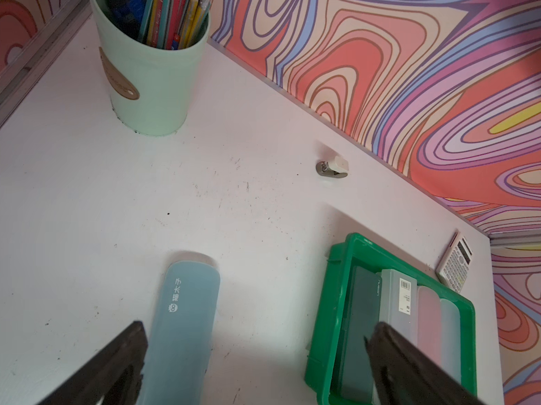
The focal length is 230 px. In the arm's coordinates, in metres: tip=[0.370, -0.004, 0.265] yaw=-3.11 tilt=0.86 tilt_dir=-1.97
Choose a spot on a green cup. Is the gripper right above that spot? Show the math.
Green cup: pixel (150, 75)
Where the gripper would land: (177, 296)
Gap right in the image ≈ -0.060 m
Gap up in the image ≈ 0.207 m
Image right, in the arm's axes = (cos(yaw), sin(yaw)) = (cos(-3.11), sin(-3.11)) = (-1.000, -0.032)
Image up, in the arm's axes = (-sin(yaw), cos(yaw)) = (0.032, -1.000)
Move = gap right * image right + gap up * image up = -0.060 * (-1.000, -0.032) + 0.207 * (0.032, -1.000) = (0.067, -0.205) m
Goal = tip + move = (0.370, -0.004) + (0.067, -0.205) = (0.437, -0.209) m
Distance to move = sqrt(0.067^2 + (-0.205)^2) = 0.216 m
Lined up (within 0.02 m)? 0.216 >= 0.02, so no
